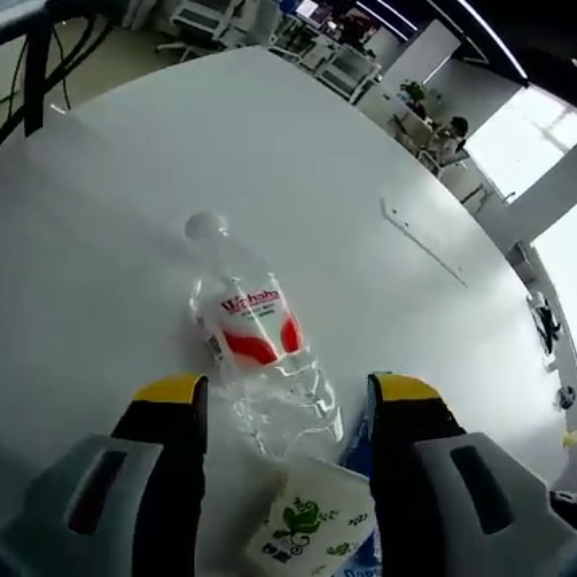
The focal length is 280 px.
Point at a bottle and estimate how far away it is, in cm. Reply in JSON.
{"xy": [281, 395], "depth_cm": 14.2}
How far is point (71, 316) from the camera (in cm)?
13.6
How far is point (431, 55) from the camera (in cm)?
390.0
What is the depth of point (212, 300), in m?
0.158
